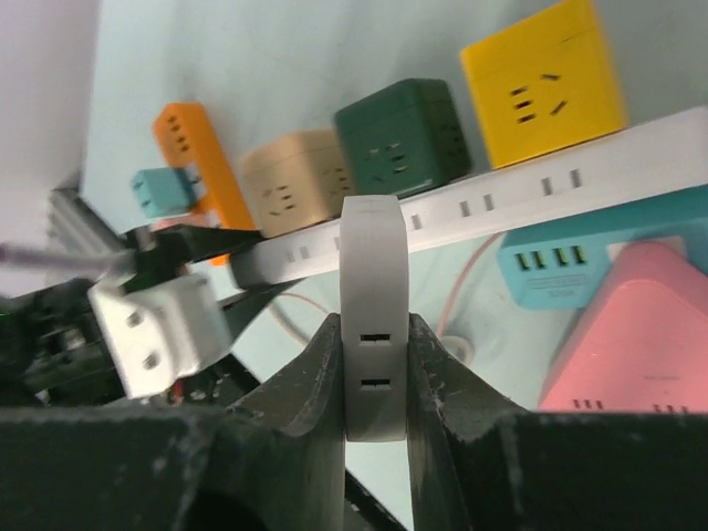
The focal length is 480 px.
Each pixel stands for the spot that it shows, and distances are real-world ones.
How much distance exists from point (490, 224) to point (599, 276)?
7.0 centimetres

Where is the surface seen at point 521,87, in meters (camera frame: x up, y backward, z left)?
(0.079, -0.208, -0.075)

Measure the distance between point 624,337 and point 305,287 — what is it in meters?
0.28

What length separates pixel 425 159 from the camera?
25.2 cm

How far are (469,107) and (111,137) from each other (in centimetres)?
47.1

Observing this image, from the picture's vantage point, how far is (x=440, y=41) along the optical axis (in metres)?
0.32

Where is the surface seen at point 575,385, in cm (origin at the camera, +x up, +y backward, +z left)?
(-6.8, -26.3, -12.6)

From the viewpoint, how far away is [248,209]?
46.7 centimetres

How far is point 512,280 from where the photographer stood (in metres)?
0.28

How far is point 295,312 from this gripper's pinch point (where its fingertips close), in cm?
31.7

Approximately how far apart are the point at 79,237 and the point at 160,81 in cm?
30.4

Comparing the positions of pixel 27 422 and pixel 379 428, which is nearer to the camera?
pixel 27 422

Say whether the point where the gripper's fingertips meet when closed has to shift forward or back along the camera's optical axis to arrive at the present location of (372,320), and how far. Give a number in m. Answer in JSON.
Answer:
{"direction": "back", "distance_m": 0.027}

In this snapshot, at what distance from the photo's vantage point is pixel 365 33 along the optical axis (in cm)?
35.3

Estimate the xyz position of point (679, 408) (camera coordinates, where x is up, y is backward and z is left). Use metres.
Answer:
(-0.073, -0.232, -0.167)

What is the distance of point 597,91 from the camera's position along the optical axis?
192 millimetres

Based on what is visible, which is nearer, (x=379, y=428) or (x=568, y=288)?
(x=379, y=428)

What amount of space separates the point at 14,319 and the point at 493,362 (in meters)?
0.29

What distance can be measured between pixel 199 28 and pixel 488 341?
39.3 centimetres

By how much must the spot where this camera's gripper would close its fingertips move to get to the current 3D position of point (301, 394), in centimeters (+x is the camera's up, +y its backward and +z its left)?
(-0.5, 6.6, 1.7)

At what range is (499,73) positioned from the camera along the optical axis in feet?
0.69

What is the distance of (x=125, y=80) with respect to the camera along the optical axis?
553 millimetres

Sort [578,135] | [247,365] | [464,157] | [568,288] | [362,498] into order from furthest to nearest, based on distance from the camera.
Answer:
[247,365] → [362,498] → [464,157] → [568,288] → [578,135]

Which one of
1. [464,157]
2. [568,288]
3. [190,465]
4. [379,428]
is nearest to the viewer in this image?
[190,465]

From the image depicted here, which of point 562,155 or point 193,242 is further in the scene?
point 193,242

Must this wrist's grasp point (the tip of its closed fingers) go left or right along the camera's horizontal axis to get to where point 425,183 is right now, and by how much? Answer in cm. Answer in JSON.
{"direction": "right", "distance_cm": 3.1}

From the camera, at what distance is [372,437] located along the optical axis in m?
0.13
